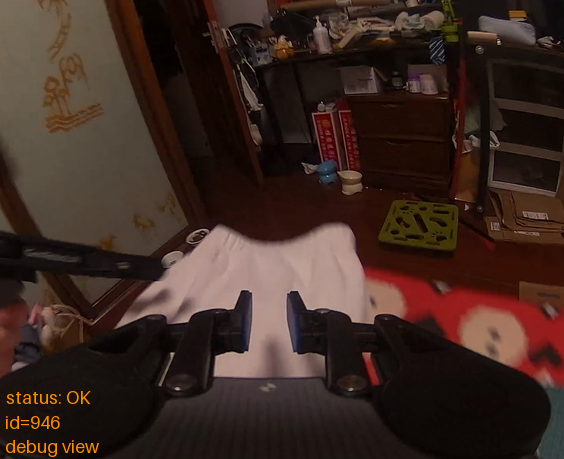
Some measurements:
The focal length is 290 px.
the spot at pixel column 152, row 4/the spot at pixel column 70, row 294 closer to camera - the spot at pixel column 70, row 294
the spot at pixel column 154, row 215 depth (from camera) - 4.2 feet
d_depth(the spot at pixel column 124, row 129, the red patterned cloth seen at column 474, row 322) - 2.9 feet
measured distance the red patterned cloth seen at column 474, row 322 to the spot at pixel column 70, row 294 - 4.3 feet
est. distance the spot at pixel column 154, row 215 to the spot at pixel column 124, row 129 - 1.4 feet
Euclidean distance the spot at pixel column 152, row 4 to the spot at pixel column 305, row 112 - 5.2 feet
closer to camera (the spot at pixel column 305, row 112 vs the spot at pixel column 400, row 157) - the spot at pixel column 400, row 157
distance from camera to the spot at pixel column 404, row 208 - 3.7 feet
